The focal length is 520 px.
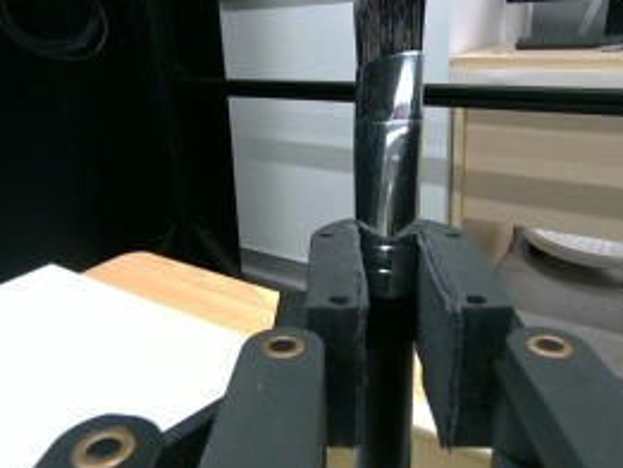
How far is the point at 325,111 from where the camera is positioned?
153.3 centimetres

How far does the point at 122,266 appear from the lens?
0.58m

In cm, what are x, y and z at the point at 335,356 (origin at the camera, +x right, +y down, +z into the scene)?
(0.3, 1.6, 6.7)

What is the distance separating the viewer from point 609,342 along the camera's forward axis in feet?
4.50

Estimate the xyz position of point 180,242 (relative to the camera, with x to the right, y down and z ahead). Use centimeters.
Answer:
(-39.4, 2.5, 159.9)

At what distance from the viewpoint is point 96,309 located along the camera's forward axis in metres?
0.46

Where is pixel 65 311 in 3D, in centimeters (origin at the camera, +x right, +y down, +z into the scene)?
(-21.1, 6.7, 46.0)

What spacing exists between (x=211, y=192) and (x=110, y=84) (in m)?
0.41

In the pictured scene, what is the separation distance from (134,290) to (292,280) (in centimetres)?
125.4

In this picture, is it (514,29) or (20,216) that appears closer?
(20,216)

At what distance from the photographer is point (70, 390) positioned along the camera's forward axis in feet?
1.18

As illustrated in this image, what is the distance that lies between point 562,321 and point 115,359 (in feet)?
4.65

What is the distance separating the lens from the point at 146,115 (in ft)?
5.01

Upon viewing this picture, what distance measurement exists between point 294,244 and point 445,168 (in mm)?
634

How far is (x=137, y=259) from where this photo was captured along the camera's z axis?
601 mm

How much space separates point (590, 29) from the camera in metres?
1.65

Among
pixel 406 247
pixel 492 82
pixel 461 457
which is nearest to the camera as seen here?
pixel 406 247

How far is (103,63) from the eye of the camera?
143.5 centimetres

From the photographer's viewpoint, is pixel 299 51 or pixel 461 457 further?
pixel 299 51

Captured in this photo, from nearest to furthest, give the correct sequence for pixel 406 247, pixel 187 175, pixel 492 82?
1. pixel 406 247
2. pixel 492 82
3. pixel 187 175

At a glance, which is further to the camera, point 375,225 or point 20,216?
point 20,216

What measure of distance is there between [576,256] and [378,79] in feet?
5.80

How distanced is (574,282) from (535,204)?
0.56m
